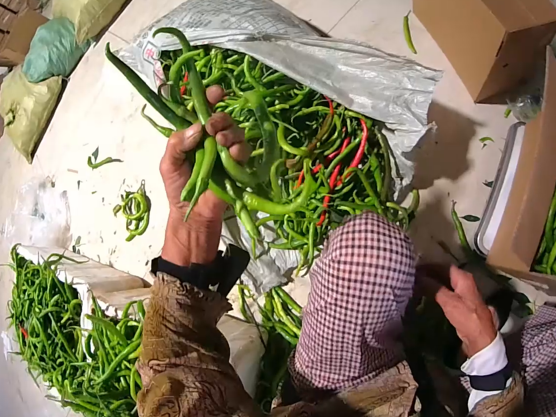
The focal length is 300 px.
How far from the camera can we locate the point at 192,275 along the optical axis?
0.321 meters

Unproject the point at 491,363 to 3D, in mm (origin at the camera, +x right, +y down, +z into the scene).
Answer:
(266, 189, 269)

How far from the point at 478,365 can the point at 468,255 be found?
1.385 feet

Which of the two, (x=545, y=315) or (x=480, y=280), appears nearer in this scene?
(x=545, y=315)

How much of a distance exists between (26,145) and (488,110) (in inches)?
82.28

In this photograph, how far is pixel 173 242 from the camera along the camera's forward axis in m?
0.323

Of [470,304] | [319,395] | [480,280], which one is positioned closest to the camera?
[470,304]

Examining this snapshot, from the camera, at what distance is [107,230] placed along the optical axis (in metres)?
1.022

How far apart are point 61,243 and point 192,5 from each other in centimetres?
111.7

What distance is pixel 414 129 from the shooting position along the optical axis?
494 millimetres

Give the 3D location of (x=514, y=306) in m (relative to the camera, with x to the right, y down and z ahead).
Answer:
(0.611, 0.246, 0.577)

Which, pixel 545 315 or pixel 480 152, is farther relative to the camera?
pixel 480 152

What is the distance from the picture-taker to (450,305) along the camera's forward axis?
32.6 centimetres

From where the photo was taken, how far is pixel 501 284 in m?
0.600

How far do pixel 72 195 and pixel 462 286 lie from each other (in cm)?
142.8

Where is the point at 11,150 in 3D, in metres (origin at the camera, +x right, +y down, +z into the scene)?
(-1.896, -0.435, 1.507)

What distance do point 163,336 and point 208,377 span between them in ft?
0.230

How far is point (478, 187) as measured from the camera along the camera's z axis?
25.29 inches

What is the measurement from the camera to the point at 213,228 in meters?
0.334

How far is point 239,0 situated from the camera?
665 mm

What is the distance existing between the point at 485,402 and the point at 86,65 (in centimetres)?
196.5

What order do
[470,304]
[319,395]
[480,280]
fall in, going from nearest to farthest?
[470,304]
[319,395]
[480,280]
